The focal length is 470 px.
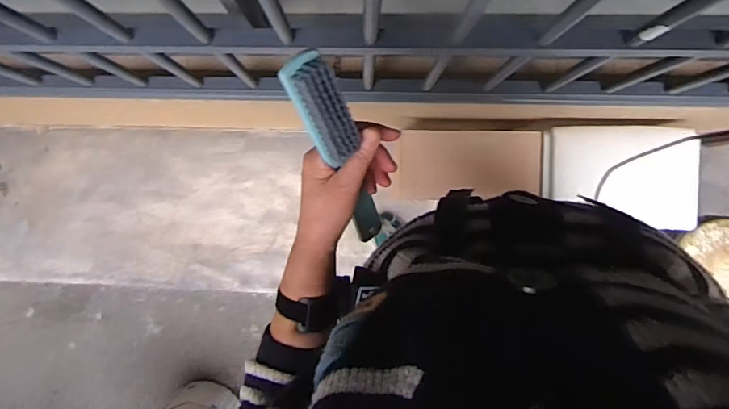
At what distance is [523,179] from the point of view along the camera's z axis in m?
1.100

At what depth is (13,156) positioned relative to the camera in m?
1.462

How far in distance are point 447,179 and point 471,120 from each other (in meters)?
0.171

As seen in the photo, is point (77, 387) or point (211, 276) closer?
point (211, 276)

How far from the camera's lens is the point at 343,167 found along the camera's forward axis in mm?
416

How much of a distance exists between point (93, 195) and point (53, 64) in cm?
85.1

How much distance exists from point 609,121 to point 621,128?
0.129 feet

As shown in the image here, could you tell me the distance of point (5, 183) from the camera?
1475 mm

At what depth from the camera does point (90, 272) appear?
58.13 inches

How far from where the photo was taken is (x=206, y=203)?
56.88 inches

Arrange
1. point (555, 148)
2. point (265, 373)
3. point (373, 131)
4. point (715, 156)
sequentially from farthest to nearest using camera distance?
point (715, 156) → point (555, 148) → point (265, 373) → point (373, 131)

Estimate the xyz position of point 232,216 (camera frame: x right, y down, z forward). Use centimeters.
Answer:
(-43.0, 3.9, 149.4)

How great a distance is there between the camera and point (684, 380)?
224 millimetres

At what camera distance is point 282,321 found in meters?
0.458

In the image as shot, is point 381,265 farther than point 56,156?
No

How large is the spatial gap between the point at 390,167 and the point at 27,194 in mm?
1543

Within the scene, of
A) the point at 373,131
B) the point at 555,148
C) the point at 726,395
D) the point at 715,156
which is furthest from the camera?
the point at 715,156

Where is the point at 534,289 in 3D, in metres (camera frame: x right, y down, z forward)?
(0.103, 0.051, 0.298)

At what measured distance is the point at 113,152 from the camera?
1.507 metres

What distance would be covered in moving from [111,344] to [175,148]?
2.529 feet

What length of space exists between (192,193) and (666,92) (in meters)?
1.208

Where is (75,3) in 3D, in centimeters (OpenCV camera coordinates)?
(-30.6, -21.3, 46.9)
